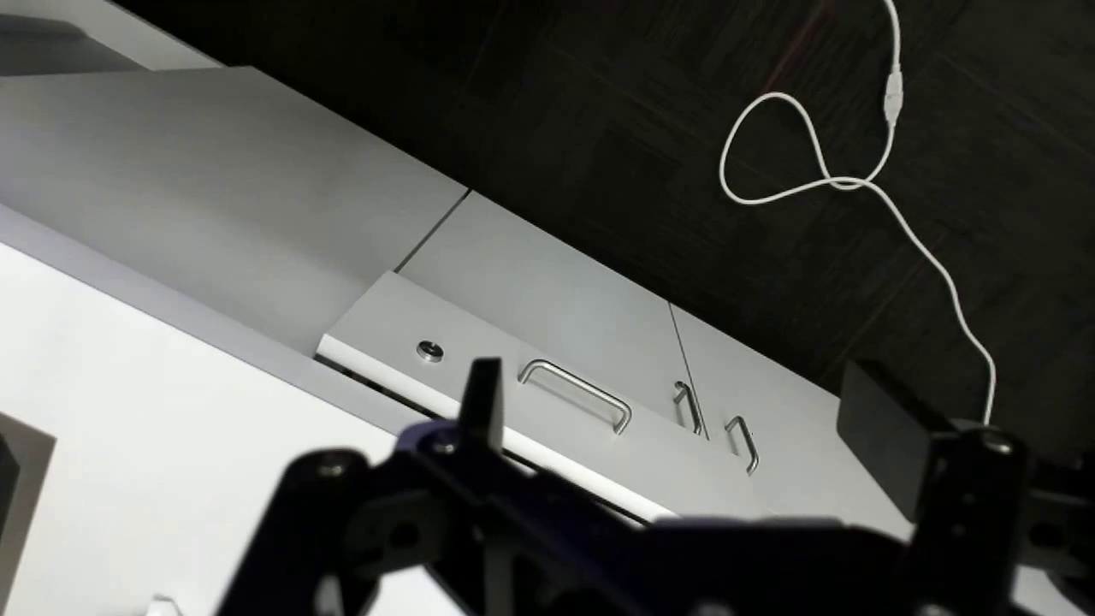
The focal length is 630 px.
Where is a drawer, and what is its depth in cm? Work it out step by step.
Pixel: (488, 263)
Endpoints: (435, 232), (687, 373)
Span in pixels = √((687 - 435)² + (373 - 232)²) = 289 px
Real span ≈ 43.7 cm
Distance from the camera = focal length · real span / span in pixels = 630 · 43.7 / 289 = 95.3 cm
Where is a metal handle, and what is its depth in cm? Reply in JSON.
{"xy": [534, 364], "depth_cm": 57.9}
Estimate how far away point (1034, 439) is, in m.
1.526
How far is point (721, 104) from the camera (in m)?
1.214
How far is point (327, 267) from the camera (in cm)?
65.4
